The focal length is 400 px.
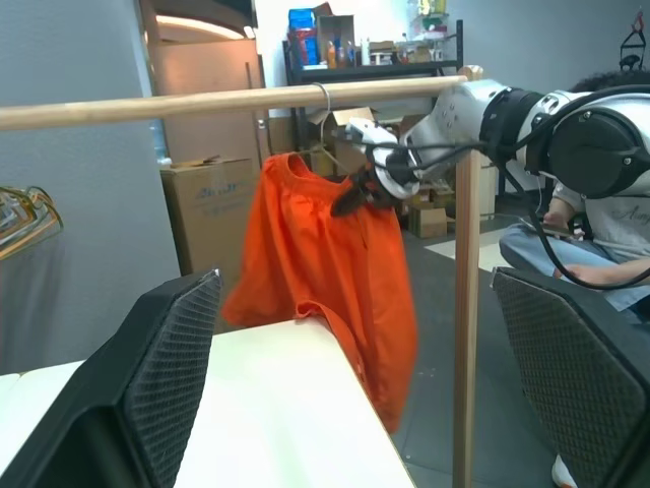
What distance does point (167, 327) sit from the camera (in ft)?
0.23

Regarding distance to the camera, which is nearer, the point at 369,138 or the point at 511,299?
the point at 511,299

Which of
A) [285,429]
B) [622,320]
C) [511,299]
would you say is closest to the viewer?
[622,320]

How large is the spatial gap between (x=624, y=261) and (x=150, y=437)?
48.26 inches

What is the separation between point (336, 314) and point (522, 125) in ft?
1.12

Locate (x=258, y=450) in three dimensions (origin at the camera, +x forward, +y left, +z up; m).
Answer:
(0.355, 0.060, -0.183)

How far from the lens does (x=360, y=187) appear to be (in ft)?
1.61

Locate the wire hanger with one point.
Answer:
[329,104]

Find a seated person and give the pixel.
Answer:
(609, 233)

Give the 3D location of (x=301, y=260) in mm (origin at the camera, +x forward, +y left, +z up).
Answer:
(582, 36, -22)

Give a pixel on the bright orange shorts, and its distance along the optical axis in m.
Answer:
[325,254], 0.560 m

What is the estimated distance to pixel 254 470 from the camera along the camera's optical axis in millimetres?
335

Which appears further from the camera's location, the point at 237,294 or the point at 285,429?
the point at 237,294

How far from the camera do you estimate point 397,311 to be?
0.54 m

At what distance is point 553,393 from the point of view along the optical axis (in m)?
0.08

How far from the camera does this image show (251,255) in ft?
2.07

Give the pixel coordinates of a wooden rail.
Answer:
[204,103]

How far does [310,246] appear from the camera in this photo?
56.6 centimetres

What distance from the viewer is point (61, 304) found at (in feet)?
2.45

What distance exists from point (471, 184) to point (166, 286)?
58.7cm

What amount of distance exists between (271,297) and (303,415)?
0.893 ft
